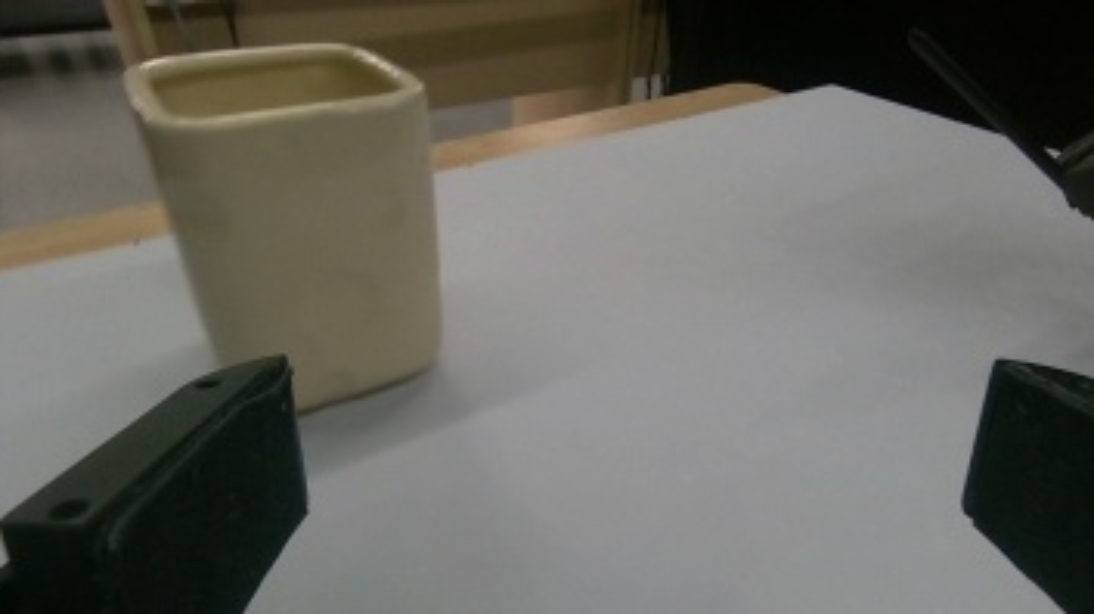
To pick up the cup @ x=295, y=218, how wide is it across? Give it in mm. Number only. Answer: 78
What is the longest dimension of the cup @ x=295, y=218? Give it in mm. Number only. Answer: 131
